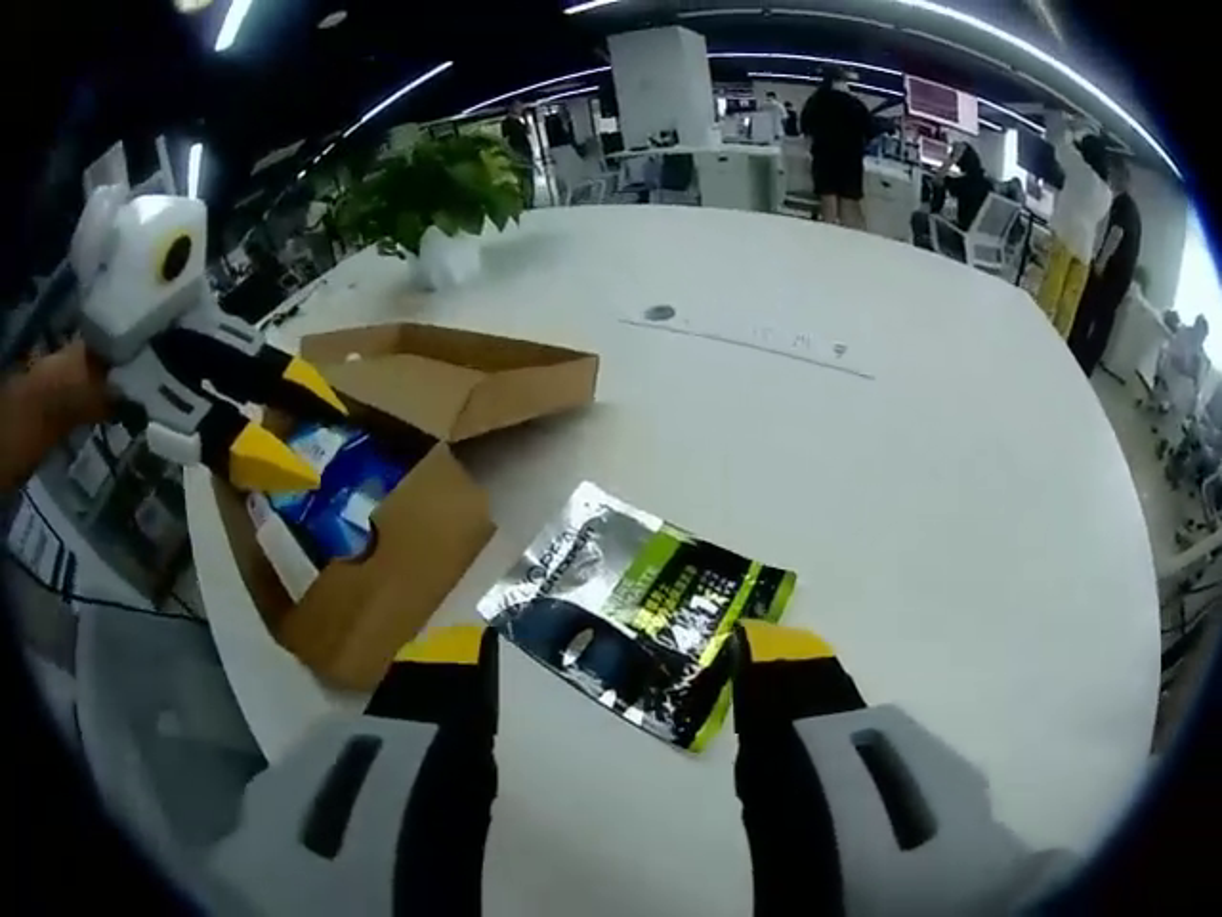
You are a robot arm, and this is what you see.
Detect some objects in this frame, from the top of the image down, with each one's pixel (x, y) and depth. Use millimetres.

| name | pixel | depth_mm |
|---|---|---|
| computer monitor | [556, 127] | 4265 |
| white office chair | [569, 169] | 2642 |
| white office chair | [589, 191] | 2583 |
| green potted plant | [434, 201] | 517 |
| brown cardboard box | [424, 390] | 308 |
| blue plastic package | [333, 520] | 217 |
| black green foil packet | [638, 612] | 218 |

